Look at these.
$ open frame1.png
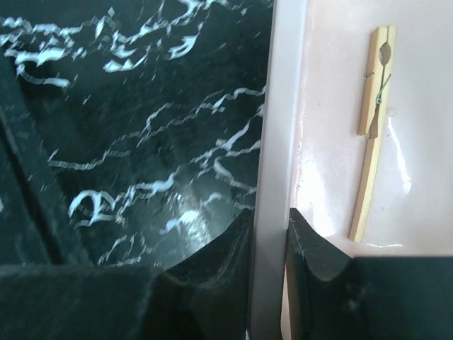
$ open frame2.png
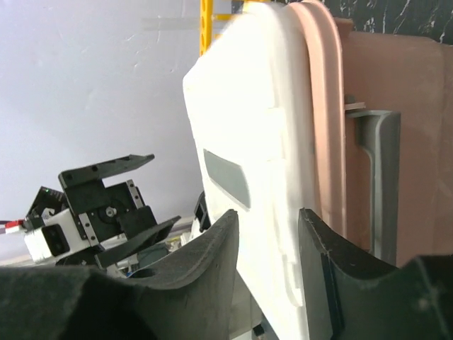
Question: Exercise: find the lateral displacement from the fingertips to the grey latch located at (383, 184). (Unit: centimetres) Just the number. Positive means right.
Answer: 5.5

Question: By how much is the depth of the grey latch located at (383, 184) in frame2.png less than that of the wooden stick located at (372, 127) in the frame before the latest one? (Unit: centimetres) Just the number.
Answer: 10.7

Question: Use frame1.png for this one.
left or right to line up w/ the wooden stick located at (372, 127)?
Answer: right

